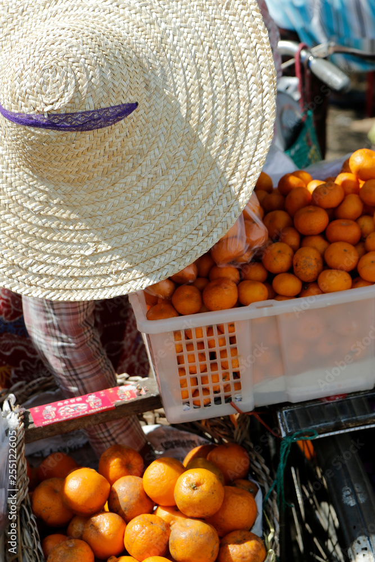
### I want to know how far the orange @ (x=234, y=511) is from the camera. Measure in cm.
106.1 centimetres

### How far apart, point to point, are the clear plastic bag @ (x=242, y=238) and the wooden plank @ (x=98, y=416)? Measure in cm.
34.2 centimetres

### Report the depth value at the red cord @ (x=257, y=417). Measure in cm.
112.5 centimetres

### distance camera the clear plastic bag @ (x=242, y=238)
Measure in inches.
41.7 inches

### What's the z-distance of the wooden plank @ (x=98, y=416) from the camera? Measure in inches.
43.8 inches

